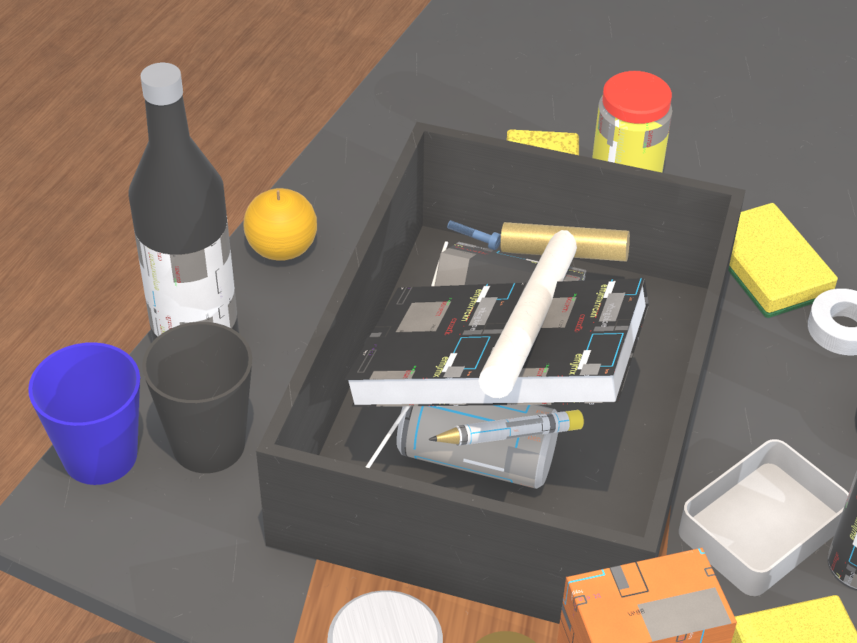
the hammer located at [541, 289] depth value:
1.24 meters
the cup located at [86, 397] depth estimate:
1.30 meters
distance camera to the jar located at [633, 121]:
1.44 meters
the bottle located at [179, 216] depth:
1.23 meters
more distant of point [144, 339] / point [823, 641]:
point [144, 339]
